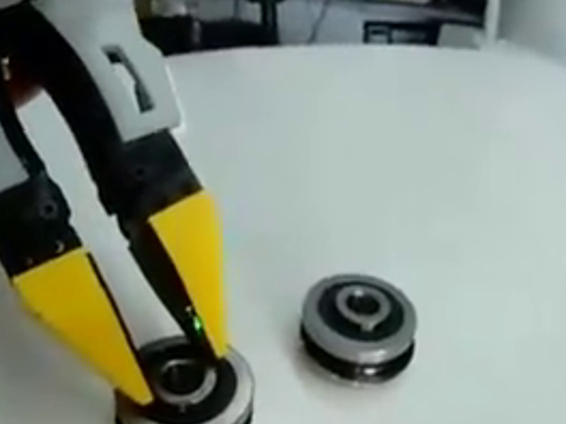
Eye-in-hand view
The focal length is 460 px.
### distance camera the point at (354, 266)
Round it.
0.21 m

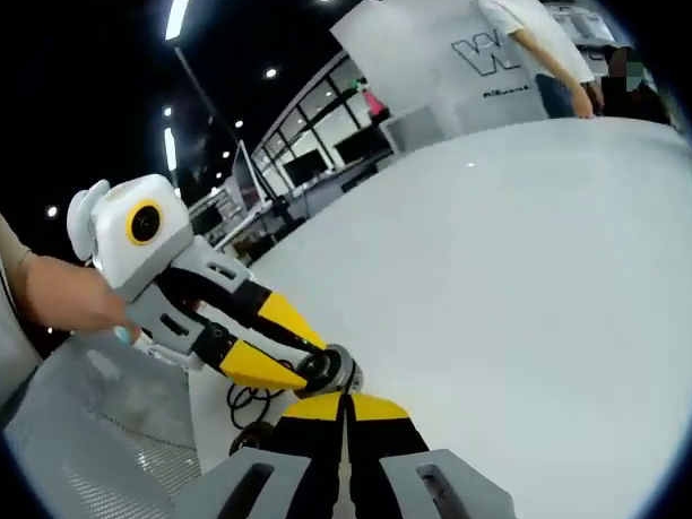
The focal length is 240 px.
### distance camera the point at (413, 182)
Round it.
0.51 m

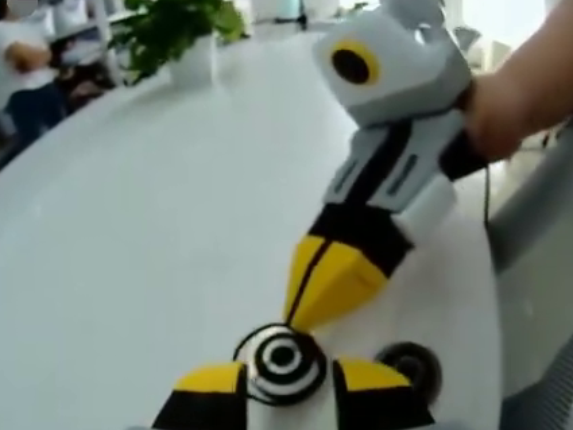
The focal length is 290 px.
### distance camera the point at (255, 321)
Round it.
0.18 m

